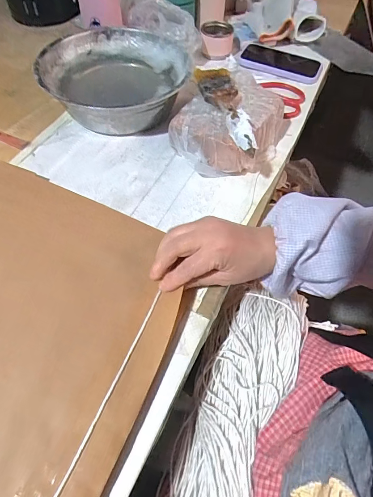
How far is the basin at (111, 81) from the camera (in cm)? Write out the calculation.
Opposite edges: (33, 70), (191, 70)
Actual size: about 25.3 cm
Size in the image = 191 - 33 = 158 px
Focal length: about 330 px
Depth = focal length * actual size / size in the image = 330 * 25.3 / 158 = 52.8 cm
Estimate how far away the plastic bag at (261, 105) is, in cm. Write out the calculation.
Opposite edges: (168, 124), (289, 124)
Actual size: about 17.3 cm
Size in the image = 289 - 168 = 121 px
Depth = focal length * actual size / size in the image = 330 * 17.3 / 121 = 47.2 cm
